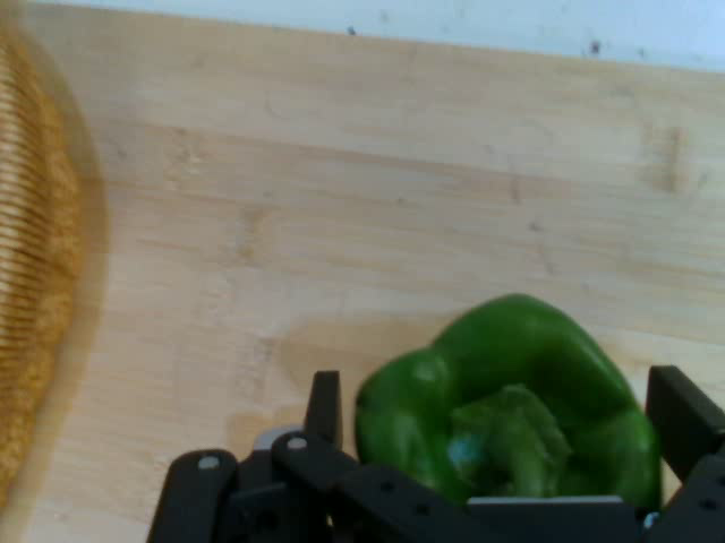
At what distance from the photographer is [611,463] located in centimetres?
15.1

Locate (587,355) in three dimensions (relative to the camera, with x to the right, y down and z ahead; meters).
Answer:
(0.053, 0.020, 0.162)

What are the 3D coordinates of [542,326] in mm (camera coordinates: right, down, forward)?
(43, 13, 164)

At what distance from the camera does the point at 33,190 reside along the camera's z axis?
204 millimetres

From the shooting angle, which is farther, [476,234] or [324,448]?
[476,234]

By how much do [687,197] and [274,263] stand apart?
141mm

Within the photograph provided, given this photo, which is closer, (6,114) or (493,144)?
(6,114)

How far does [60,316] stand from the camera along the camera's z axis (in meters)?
0.234

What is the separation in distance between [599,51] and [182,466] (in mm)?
212

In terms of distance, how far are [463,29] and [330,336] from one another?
0.415ft

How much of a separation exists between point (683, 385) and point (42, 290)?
0.605ft

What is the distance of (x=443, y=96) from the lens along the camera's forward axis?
0.248 m

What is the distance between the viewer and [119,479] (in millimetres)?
238

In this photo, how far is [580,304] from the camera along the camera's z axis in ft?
0.745

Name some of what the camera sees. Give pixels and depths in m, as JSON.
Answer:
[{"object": "green bell pepper", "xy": [500, 338], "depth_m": 0.165}, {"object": "wicker basket", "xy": [33, 283], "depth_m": 0.210}, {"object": "wooden cutting board", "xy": [340, 203], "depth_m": 0.245}]

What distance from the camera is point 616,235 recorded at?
230mm

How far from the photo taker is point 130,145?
261 millimetres

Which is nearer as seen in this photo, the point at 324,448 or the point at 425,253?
the point at 324,448
